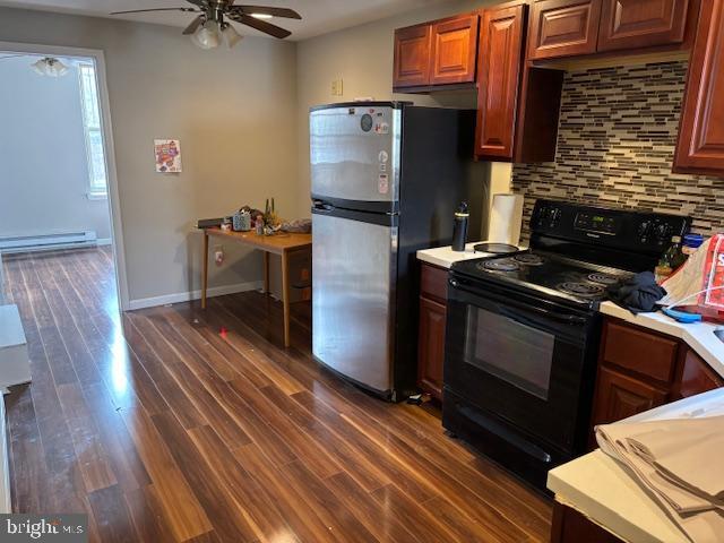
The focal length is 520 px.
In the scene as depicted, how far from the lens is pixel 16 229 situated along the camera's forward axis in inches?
256

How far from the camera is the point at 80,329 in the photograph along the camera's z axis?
401cm

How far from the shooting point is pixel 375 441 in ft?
8.37

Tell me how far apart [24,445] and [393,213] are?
6.92 ft

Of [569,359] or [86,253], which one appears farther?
[86,253]

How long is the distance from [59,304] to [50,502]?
297 cm

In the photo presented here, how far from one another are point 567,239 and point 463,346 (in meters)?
0.75

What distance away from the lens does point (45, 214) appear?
668cm

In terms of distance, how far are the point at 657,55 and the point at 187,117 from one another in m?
3.57

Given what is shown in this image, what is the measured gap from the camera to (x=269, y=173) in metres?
4.91

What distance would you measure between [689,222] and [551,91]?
908 millimetres

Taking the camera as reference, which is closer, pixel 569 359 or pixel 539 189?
pixel 569 359

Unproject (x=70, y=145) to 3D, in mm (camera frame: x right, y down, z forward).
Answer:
(-3773, -1634, 6688)

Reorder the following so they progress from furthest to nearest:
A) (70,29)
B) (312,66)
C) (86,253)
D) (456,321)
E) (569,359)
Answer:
1. (86,253)
2. (312,66)
3. (70,29)
4. (456,321)
5. (569,359)

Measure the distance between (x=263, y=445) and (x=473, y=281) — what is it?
4.21ft

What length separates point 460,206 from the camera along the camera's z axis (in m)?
2.71

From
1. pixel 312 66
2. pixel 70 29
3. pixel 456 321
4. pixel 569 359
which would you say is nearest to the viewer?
pixel 569 359

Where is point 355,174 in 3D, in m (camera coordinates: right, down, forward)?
(-0.03, -0.51, 2.75)

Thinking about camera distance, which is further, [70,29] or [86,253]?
[86,253]

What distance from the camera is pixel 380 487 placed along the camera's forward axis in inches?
87.3

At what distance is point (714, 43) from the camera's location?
172 centimetres

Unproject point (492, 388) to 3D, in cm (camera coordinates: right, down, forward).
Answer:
(57, 51, 227)

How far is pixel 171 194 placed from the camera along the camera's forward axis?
4445 mm
